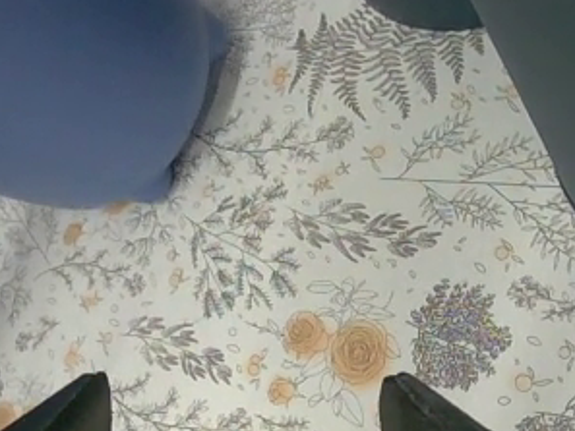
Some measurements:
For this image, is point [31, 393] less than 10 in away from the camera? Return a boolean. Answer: False
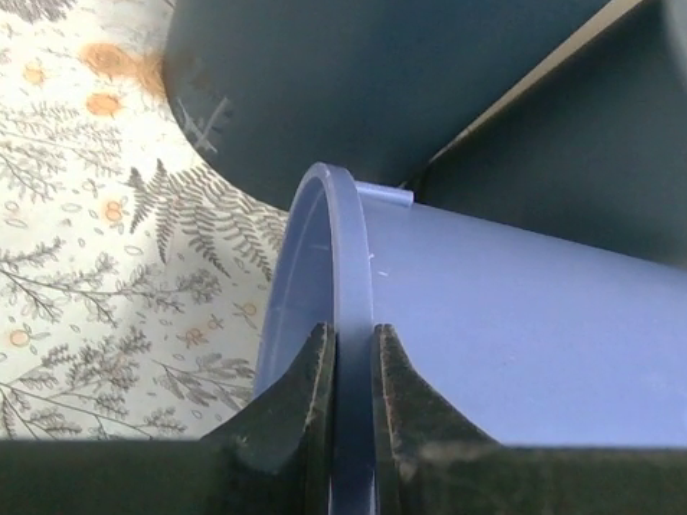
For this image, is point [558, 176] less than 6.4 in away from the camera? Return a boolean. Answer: False
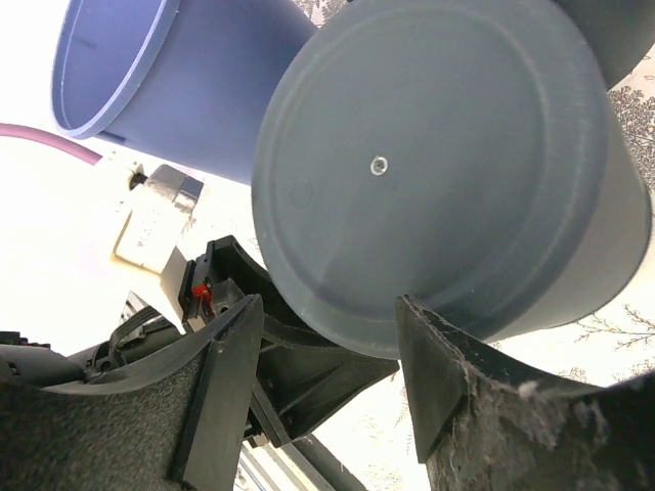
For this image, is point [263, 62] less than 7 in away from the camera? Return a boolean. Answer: False
